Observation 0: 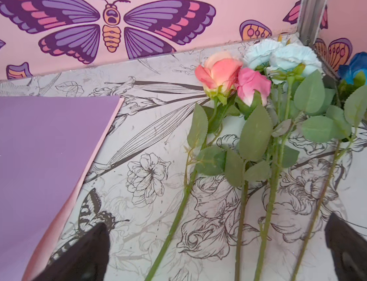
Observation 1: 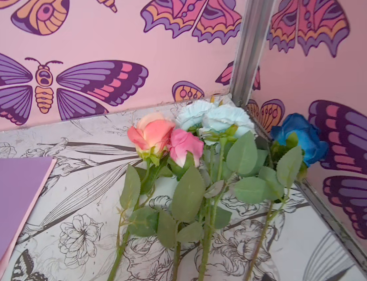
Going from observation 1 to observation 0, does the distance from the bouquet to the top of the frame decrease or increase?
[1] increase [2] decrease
2

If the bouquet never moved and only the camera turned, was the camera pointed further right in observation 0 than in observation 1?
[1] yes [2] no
2

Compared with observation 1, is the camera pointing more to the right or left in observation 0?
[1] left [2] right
1

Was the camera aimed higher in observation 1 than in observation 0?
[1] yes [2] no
1

